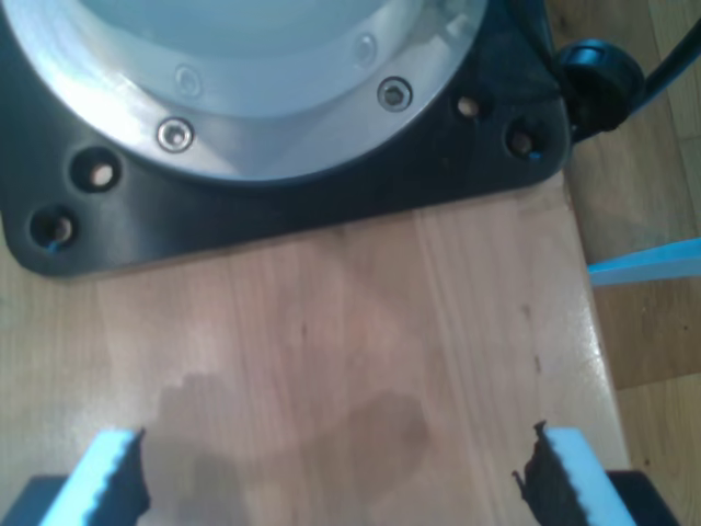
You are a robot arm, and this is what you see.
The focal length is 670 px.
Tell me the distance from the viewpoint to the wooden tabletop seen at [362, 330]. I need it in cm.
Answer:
17.7 cm
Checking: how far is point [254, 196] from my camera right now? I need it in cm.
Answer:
16.0 cm
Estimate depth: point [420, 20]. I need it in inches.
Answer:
4.6 in
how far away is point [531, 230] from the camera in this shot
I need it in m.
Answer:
0.181 m
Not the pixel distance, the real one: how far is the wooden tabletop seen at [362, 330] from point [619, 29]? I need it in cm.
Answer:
97.0 cm
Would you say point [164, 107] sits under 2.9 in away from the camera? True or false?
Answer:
false
